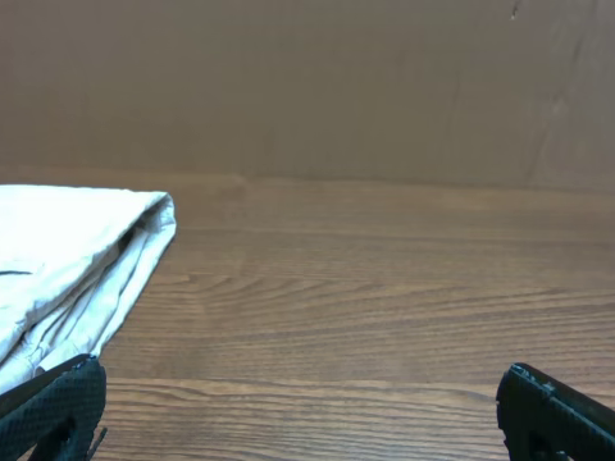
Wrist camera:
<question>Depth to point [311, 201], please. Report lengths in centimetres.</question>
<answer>Approx. 55.5 centimetres.</answer>
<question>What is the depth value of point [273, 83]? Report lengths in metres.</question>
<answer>Approx. 0.543 metres.</answer>
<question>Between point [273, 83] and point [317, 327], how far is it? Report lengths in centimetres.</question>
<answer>Approx. 33.7 centimetres.</answer>
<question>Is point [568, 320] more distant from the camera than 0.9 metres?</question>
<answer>No.</answer>
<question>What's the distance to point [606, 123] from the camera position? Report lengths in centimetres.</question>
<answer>Approx. 58.3 centimetres.</answer>
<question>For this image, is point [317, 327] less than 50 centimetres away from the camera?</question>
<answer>Yes.</answer>
